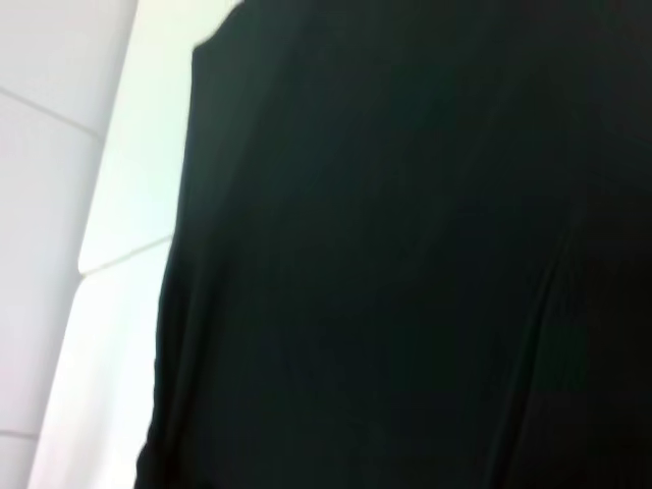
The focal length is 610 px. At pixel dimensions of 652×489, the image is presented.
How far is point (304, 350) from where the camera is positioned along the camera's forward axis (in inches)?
15.62

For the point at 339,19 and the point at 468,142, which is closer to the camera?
the point at 468,142

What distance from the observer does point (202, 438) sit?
1.478 feet

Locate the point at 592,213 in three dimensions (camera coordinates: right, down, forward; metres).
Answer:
(0.117, -0.015, 0.280)

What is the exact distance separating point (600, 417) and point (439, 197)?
0.147 m

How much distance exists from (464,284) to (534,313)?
4.3cm

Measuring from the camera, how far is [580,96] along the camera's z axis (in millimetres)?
305

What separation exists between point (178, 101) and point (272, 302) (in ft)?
1.132

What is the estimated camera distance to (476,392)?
296 mm

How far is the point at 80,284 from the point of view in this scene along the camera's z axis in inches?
29.12

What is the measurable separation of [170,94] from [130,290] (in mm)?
234

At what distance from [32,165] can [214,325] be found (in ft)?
1.417

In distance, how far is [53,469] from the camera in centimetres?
63.3

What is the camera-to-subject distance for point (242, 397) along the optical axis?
1.407ft

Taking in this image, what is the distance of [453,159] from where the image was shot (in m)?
0.352

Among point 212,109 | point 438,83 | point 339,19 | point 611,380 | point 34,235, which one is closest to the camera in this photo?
point 611,380

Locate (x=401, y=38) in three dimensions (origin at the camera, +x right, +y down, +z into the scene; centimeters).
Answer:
(4.7, -14.2, 42.3)

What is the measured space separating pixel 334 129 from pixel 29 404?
50.6cm

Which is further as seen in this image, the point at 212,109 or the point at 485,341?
the point at 212,109

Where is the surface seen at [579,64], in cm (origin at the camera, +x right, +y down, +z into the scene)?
(12.3, -9.1, 31.1)

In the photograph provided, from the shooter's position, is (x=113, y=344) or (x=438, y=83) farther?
(x=113, y=344)

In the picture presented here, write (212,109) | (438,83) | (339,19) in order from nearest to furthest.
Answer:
(438,83) < (339,19) < (212,109)

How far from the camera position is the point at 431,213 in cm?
35.2
